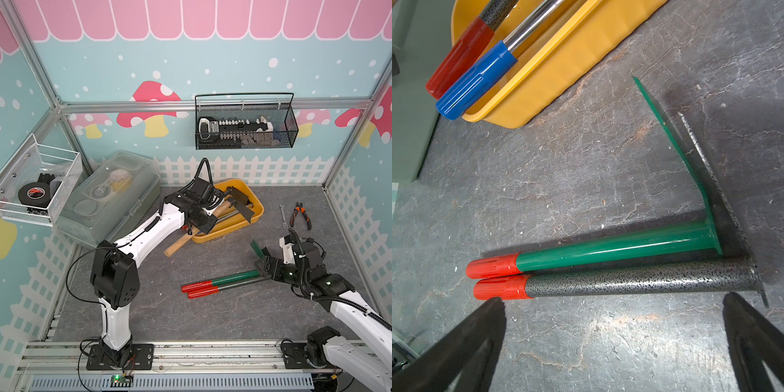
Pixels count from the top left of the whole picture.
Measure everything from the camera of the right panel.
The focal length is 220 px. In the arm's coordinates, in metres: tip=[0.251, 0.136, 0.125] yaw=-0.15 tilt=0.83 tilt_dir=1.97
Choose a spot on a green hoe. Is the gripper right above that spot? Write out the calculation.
Green hoe: pixel (608, 250)
Going straight down, the gripper lands at: (669, 283)
Gap right in the image ~ -0.059 m
Gap up in the image ~ 0.022 m
Image right, in the arm's axes = (cos(yaw), sin(yaw)) = (cos(-0.15), sin(-0.15)) = (0.989, -0.149)
Image up, in the arm's axes = (-sin(yaw), cos(yaw)) = (0.149, 0.989)
Move = gap right * image right + gap up * image up = -0.059 * (0.989, -0.149) + 0.022 * (0.149, 0.989) = (-0.055, 0.031) m
Goal = tip + move = (0.251, 0.136) + (-0.055, 0.031) = (0.196, 0.167) m
Distance to move = sqrt((-0.055)**2 + 0.031**2) = 0.063 m
Lined up (within 0.02 m)? 0.063 >= 0.02, so no
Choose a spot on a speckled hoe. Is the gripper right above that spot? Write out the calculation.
Speckled hoe: pixel (635, 280)
Going straight down, the gripper lands at: (669, 283)
Gap right in the image ~ -0.028 m
Gap up in the image ~ 0.000 m
Image right, in the arm's axes = (cos(yaw), sin(yaw)) = (cos(-0.15), sin(-0.15)) = (0.989, -0.149)
Image up, in the arm's axes = (-sin(yaw), cos(yaw)) = (0.149, 0.989)
Move = gap right * image right + gap up * image up = -0.028 * (0.989, -0.149) + 0.000 * (0.149, 0.989) = (-0.028, 0.004) m
Goal = tip + move = (0.251, 0.136) + (-0.028, 0.004) = (0.223, 0.140) m
Distance to move = sqrt((-0.028)**2 + 0.004**2) = 0.028 m
Lined up (within 0.02 m)? 0.028 >= 0.02, so no
